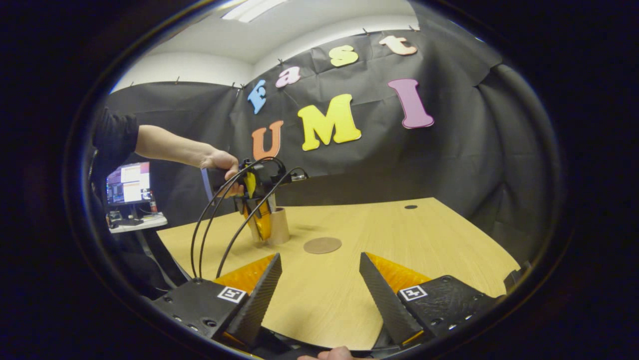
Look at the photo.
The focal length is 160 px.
Question: What is the distance between the camera and the spot at pixel (209, 157)? Measure in m.
Answer: ~0.285 m

Question: Can you tell if the spot at pixel (436, 204) is more than 0.34 m away from the camera? Return a boolean.
Answer: True

Question: What's the extra depth of the spot at pixel (329, 196) beyond the spot at pixel (242, 284)? Measure in m.
Answer: ~0.762 m

Question: camera to the spot at pixel (248, 153) distance pls
Measure in m.
Answer: ~1.168 m

Question: Which object, the spot at pixel (417, 231) or the spot at pixel (273, 67), has more distance to the camera?
Answer: The spot at pixel (273, 67)

Question: What is the true 3D distance from the spot at pixel (436, 204) to the spot at pixel (209, 157)? Measure in m.
Answer: ~0.744 m

